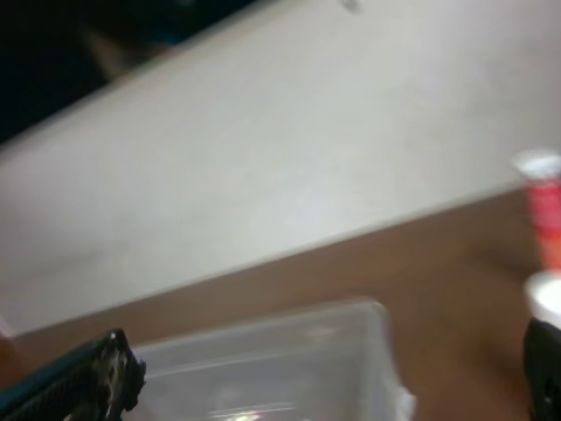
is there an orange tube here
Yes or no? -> yes
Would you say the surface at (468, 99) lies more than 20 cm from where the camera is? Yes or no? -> yes
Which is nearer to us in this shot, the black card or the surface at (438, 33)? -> no black card in this image
